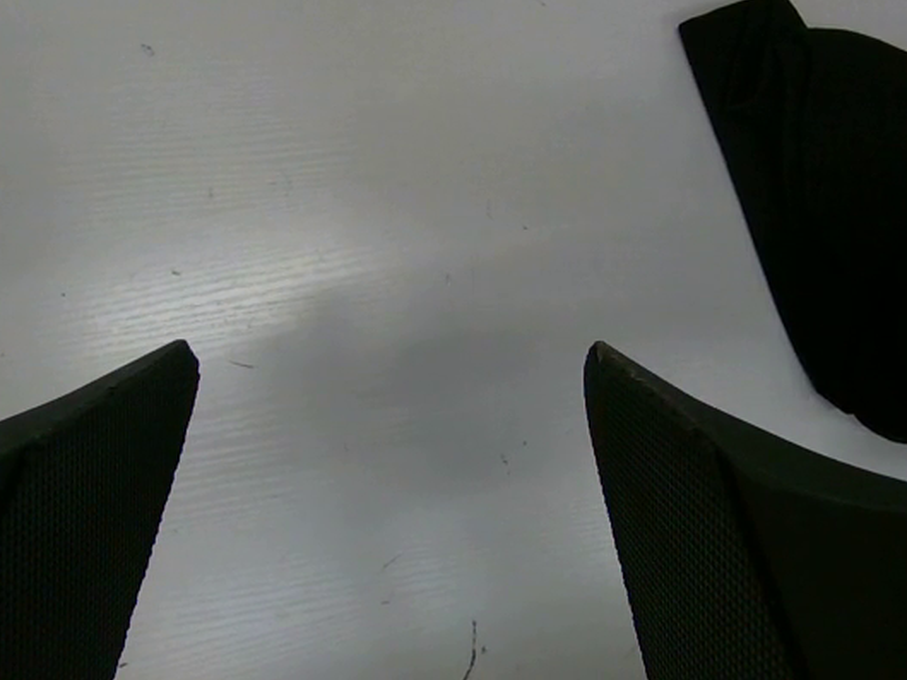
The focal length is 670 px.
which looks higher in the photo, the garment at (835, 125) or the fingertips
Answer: The garment at (835, 125).
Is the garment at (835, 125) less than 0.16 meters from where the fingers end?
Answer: No.
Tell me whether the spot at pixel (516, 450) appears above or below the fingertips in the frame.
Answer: Below.
